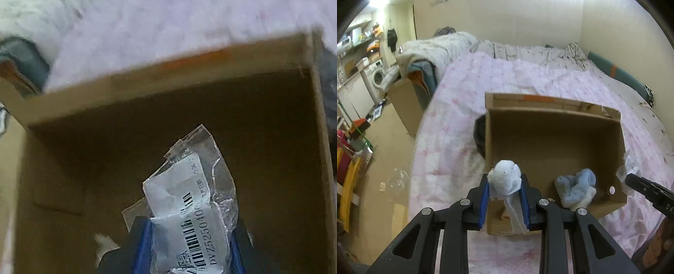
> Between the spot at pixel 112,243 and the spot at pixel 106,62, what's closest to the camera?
The spot at pixel 112,243.
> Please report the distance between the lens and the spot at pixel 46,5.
0.673 m.
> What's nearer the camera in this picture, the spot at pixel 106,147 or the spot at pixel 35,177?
The spot at pixel 35,177.
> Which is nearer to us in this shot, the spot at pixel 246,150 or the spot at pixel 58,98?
The spot at pixel 246,150.
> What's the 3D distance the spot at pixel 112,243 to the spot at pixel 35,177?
0.108 m.
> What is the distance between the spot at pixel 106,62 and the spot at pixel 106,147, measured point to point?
0.316 m.
